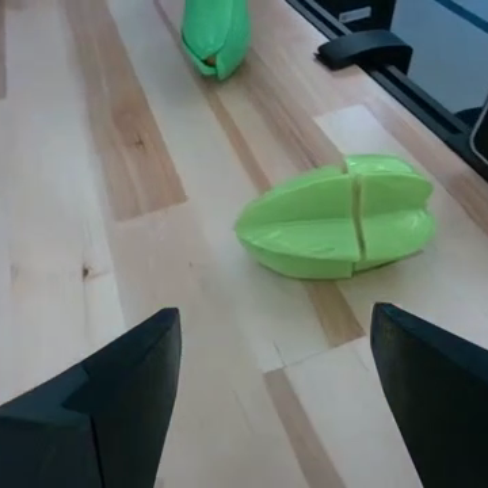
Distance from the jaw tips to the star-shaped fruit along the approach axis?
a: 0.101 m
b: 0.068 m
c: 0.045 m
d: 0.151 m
b
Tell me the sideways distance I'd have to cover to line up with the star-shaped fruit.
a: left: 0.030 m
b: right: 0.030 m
b
